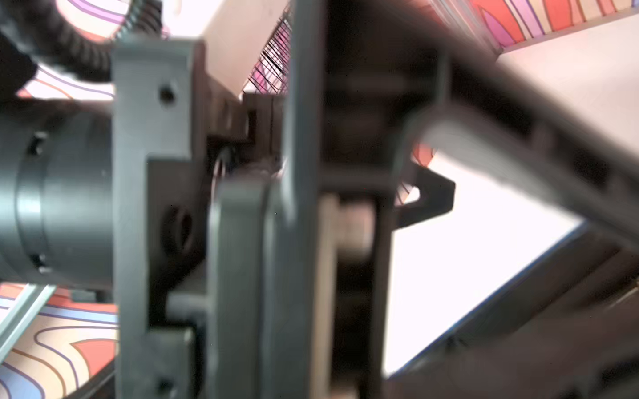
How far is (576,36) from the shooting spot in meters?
0.435

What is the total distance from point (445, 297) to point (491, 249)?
0.235 ft

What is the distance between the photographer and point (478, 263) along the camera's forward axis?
0.354m

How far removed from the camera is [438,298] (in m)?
0.368

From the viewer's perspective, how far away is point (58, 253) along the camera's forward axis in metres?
0.084

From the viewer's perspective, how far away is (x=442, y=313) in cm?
35.3

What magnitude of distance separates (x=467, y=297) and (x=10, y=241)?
0.370 metres

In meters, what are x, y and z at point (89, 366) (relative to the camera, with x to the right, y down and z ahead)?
(-0.346, 0.234, 0.438)

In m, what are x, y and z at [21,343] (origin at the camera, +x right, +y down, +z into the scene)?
(-0.419, 0.189, 0.402)

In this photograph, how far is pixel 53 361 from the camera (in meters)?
0.420

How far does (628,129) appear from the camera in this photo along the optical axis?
314mm

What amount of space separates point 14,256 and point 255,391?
0.294 ft

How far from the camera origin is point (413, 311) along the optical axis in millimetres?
383

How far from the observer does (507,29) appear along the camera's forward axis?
1.777 feet

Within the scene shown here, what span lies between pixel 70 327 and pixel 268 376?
536 mm

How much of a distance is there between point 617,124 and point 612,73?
3.14 inches

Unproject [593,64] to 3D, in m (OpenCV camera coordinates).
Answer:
(0.339, -0.158, 0.386)
